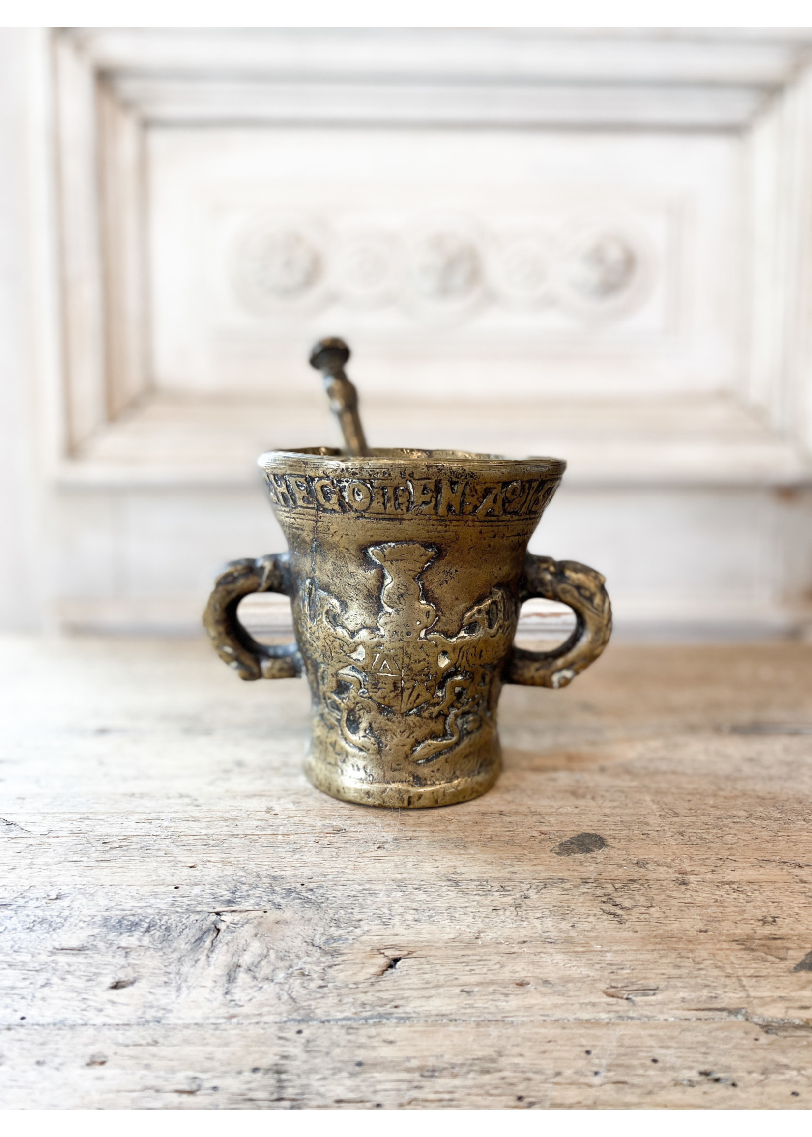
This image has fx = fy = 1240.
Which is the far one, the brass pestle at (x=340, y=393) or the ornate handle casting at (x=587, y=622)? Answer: brass pestle
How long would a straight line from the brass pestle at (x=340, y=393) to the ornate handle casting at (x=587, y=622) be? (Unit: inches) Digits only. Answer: 6.3
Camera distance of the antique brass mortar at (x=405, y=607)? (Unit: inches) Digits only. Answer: 17.0
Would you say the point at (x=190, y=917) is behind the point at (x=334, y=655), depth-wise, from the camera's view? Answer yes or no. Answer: no
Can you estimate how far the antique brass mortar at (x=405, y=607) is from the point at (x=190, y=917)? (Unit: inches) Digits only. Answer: 4.9
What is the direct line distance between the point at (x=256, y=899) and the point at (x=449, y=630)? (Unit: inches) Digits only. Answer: 4.4
